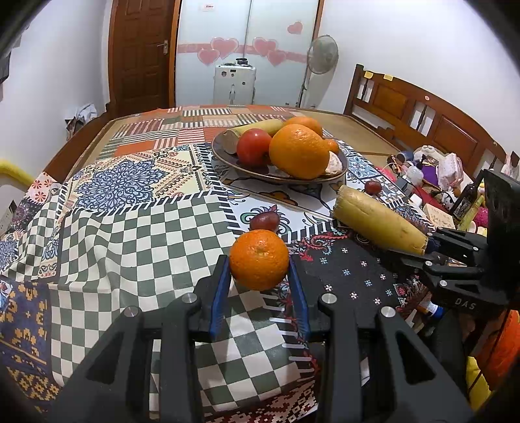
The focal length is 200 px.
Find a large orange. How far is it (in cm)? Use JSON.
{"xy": [259, 256], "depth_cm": 10.6}
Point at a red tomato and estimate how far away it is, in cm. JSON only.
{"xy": [253, 143], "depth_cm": 22.1}
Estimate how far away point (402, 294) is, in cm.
13.5
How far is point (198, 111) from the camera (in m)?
1.050
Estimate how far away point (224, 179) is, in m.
0.241
